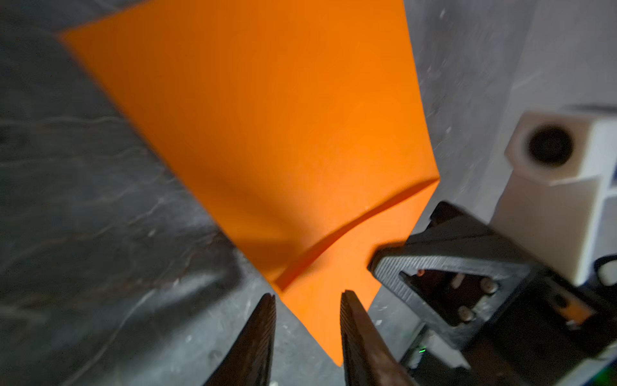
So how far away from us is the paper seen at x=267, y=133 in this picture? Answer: Somewhere near 3.1 inches.
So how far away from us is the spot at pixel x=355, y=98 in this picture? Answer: Somewhere near 3.8 inches.
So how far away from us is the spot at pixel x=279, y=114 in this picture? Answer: Somewhere near 3.2 inches.
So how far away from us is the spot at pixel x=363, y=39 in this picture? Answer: Somewhere near 3.7 inches.
